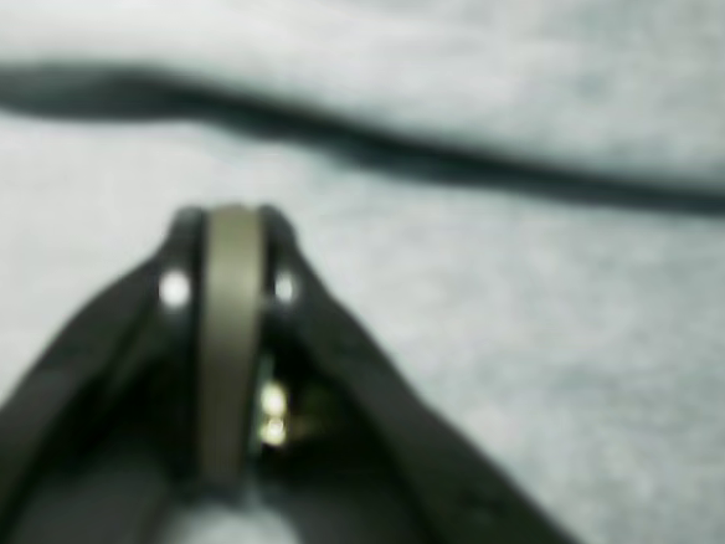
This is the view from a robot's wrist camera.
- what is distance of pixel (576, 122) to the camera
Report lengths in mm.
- approx. 132 mm
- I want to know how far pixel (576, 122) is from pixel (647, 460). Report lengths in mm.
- approx. 59 mm
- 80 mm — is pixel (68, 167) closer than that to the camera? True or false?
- false
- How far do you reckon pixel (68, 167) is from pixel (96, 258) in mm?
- approx. 20 mm
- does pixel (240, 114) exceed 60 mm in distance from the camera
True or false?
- true
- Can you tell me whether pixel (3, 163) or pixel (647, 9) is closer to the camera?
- pixel (3, 163)
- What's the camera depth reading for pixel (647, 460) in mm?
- approx. 120 mm
